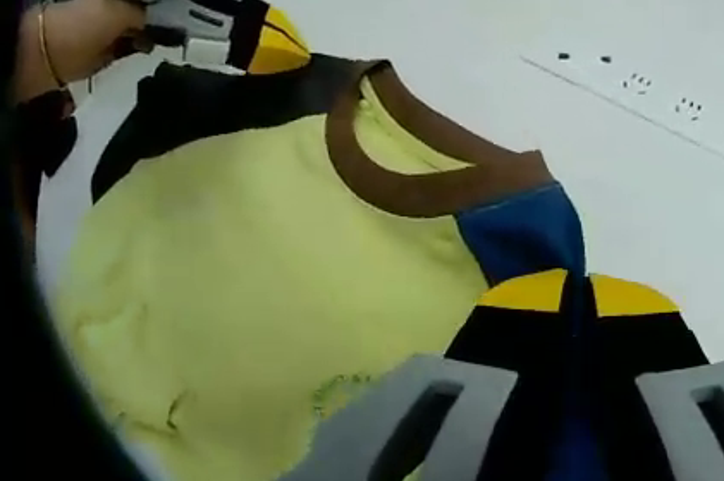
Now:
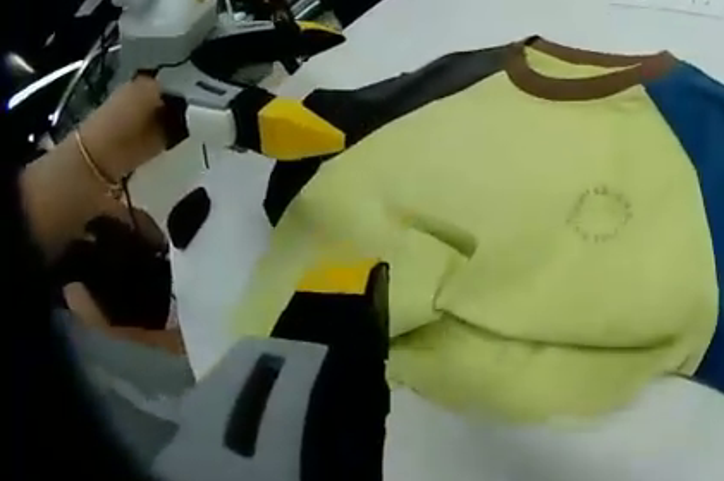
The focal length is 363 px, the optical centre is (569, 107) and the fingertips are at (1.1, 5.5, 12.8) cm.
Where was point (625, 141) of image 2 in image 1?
[412, 306]
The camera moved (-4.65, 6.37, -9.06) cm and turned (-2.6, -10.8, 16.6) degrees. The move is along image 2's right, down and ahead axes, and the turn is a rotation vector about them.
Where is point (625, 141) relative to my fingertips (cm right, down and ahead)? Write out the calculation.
Same point in image 1: (412, 306)
Lens distortion: too large to triangulate
Depth by eye ≈ 21.9 cm
Right of the camera = (x - centre x) * depth / focal length = (625 - 569) * 21.9 / 363 = 3.4 cm
Down from the camera = (y - centre y) * depth / focal length = (141 - 107) * 21.9 / 363 = 2.1 cm
From the fingertips = (right, down, depth) - fingertips = (3.4, 2.1, 21.9) - (1.1, 5.5, 12.8) = (2.3, -3.4, 9.1) cm
Would closing now pinch that exact spot? no
